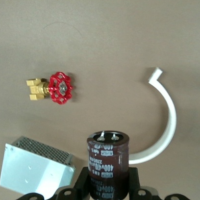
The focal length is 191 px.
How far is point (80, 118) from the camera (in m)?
0.35
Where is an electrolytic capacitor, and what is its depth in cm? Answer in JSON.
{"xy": [107, 165], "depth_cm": 12.2}
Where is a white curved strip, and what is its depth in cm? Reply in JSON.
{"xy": [172, 122], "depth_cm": 31.2}
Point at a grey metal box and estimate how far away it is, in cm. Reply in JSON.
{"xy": [36, 168], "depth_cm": 34.4}
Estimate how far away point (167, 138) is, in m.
0.32
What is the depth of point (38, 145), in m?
0.36
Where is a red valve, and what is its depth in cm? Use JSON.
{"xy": [55, 88], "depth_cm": 28.9}
